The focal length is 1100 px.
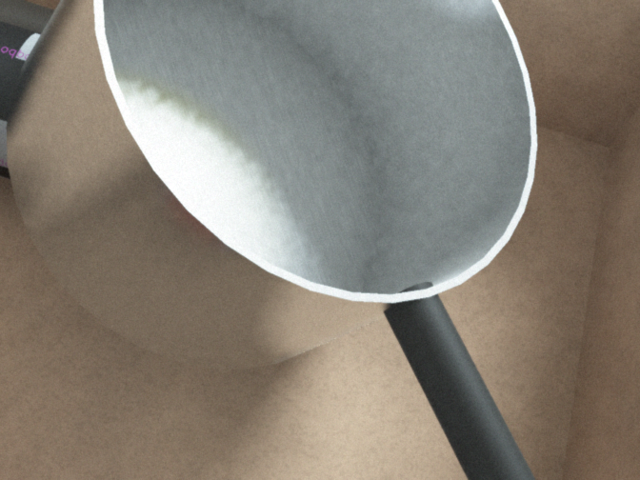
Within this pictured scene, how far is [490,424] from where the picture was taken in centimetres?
39.3

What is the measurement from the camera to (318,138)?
554mm

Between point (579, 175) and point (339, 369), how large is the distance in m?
0.192

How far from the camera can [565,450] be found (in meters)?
0.551

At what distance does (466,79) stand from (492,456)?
193 mm

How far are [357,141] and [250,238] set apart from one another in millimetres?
91

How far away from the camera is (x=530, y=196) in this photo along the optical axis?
24.42 inches

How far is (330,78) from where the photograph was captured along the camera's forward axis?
57.1cm

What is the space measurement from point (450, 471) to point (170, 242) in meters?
0.218

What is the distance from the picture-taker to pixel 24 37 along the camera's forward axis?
20.75 inches

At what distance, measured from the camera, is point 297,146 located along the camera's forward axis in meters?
0.545

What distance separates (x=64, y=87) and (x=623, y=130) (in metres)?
0.349

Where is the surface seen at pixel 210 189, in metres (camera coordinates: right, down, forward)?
(-0.051, -0.024, 0.510)

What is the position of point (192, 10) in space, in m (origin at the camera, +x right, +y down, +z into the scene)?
(-0.062, -0.113, 0.539)

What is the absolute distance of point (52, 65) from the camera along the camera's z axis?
0.415 meters

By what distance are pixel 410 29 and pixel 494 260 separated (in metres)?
0.142

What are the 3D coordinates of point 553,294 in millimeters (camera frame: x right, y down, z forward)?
(126, 29, 592)

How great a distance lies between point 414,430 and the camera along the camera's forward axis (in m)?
0.541
